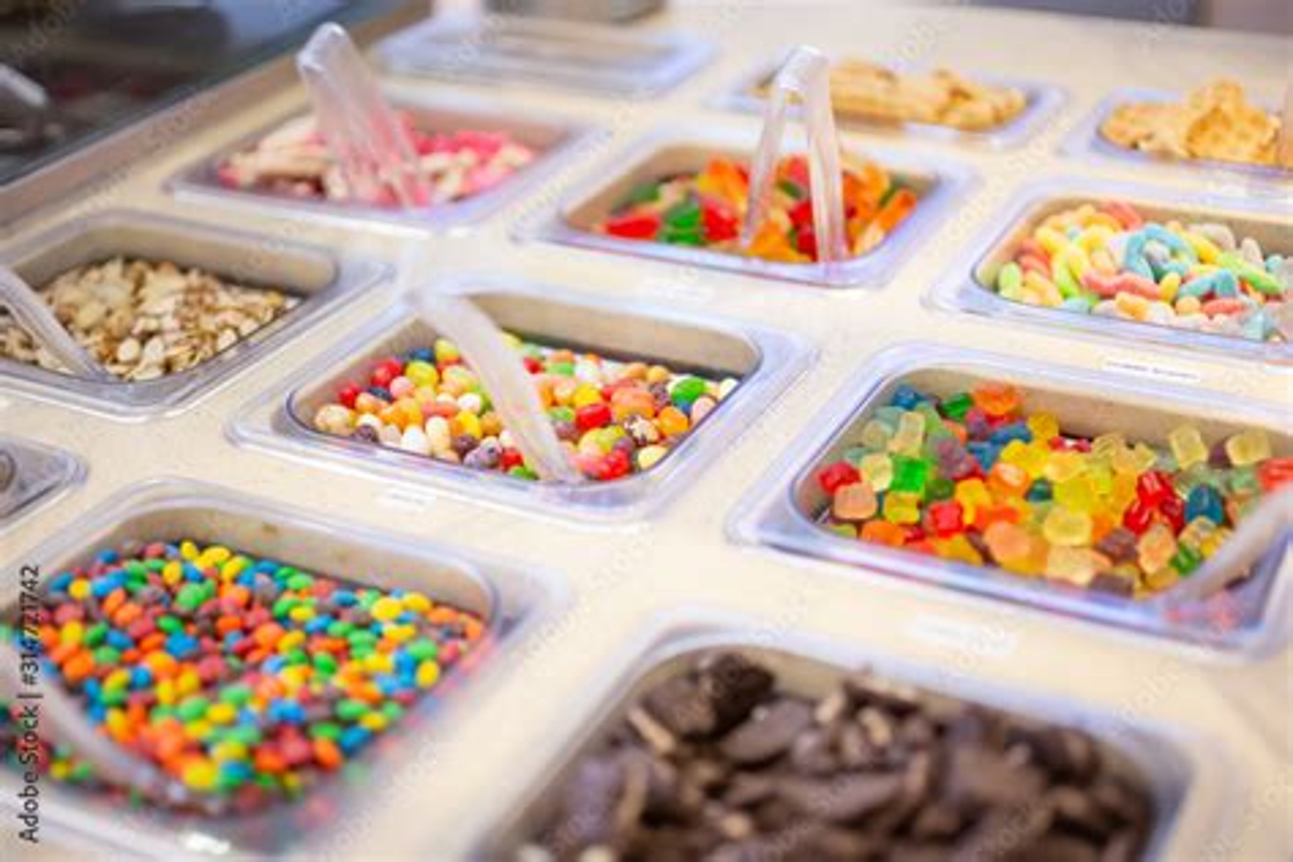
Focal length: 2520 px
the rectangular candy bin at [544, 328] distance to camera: 92.7 cm
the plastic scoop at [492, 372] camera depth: 78.4 cm
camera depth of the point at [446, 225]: 97.0 cm
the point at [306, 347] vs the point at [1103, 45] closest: The point at [306, 347]
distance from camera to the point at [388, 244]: 96.2 cm
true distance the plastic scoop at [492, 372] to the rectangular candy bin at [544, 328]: 14.4 cm
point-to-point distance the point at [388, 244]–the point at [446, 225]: 2.4 cm
